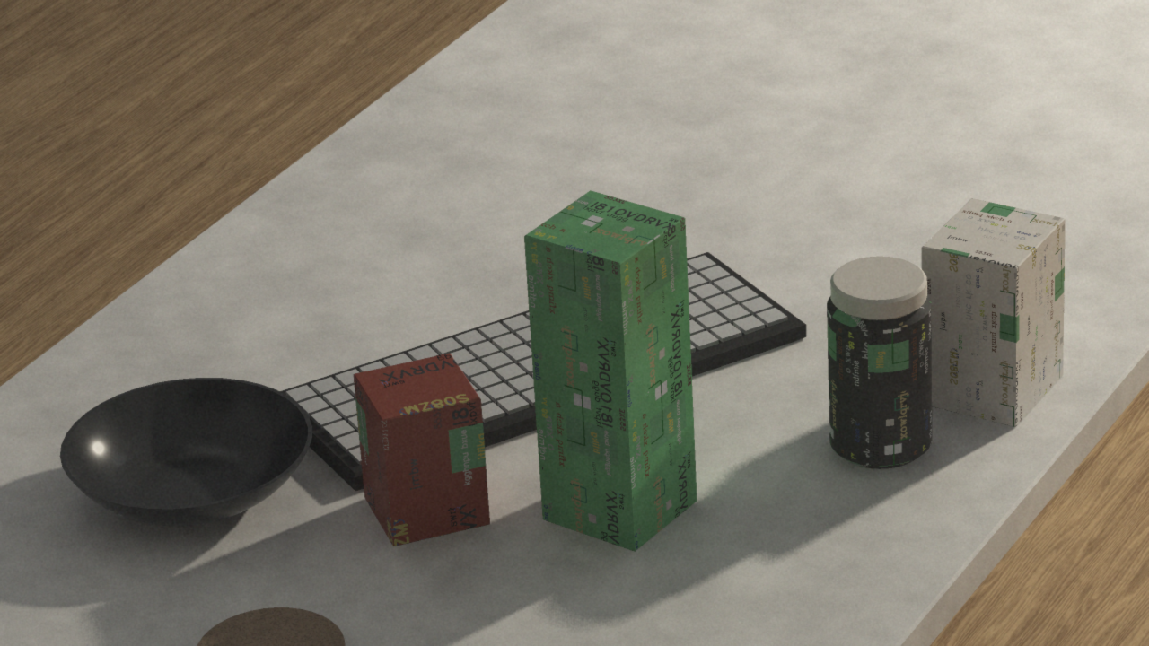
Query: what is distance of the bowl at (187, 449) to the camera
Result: Around 2.57 m.
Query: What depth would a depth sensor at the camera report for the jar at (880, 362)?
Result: The depth is 2.46 m.
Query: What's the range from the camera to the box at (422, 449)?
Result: Its depth is about 2.43 m.
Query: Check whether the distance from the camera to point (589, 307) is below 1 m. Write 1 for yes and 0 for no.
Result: 0
